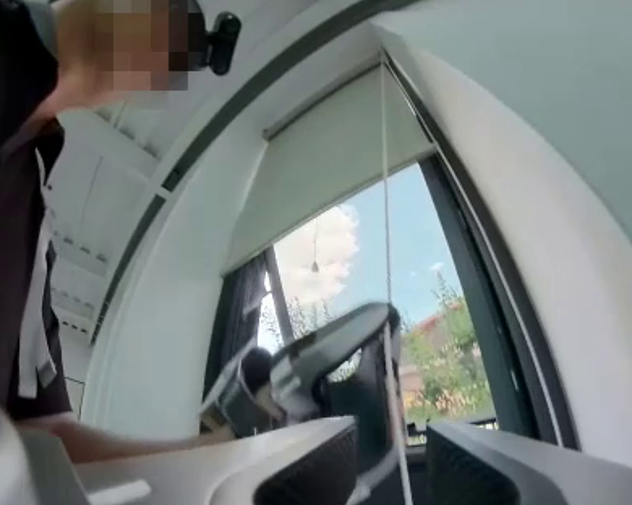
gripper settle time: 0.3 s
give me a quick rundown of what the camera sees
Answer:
The view looks up at a window in a white-walled room, with sky, a cloud and greenery outside. A person in dark clothing stands on the left with an arm reaching across, and their face is pixelated. Pale gripper-like parts with dark ribbed pads run along the bottom edge.
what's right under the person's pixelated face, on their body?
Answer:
dark clothing
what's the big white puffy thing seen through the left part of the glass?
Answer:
a cloud
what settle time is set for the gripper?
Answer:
0.3 s
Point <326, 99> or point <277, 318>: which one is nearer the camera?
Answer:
point <277, 318>
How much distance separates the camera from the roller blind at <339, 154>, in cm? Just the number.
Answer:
72.9
